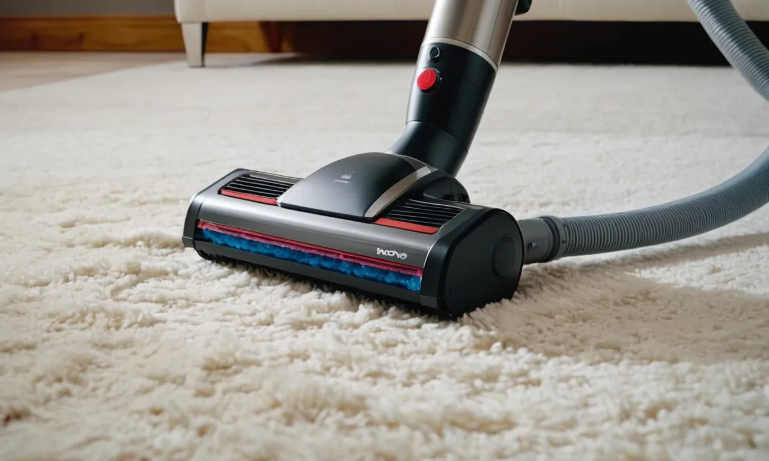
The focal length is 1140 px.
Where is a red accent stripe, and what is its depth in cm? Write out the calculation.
Pixel: (312, 248)
Edge pixels: (197, 224), (420, 273)
Size in pixels = sqrt((420 - 197)^2 + (273 - 224)^2) = 228 px
Physical size ≈ 19.6 cm
Depth = focal length * physical size / size in pixels = 1140 * 19.6 / 228 = 98.0 cm
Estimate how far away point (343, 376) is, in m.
0.84
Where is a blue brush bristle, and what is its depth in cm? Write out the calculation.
Pixel: (313, 260)
Edge pixels: (199, 233), (420, 284)
Size in pixels = sqrt((420 - 199)^2 + (284 - 233)^2) = 227 px
Physical size ≈ 19.5 cm
Depth = focal length * physical size / size in pixels = 1140 * 19.5 / 227 = 97.9 cm
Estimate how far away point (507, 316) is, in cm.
94.2
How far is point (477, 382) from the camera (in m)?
0.83
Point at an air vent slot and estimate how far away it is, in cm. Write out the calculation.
Pixel: (423, 213)
Edge pixels: (387, 213), (458, 213)
Size in pixels = 458 - 387 = 71 px
Physical size ≈ 5.9 cm
Depth = focal length * physical size / size in pixels = 1140 * 5.9 / 71 = 94.7 cm
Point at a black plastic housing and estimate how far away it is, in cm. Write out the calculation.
Pixel: (434, 248)
Edge pixels: (189, 209), (521, 266)
Size in pixels = sqrt((521 - 189)^2 + (266 - 209)^2) = 337 px
Physical size ≈ 28.2 cm
Depth = focal length * physical size / size in pixels = 1140 * 28.2 / 337 = 95.4 cm
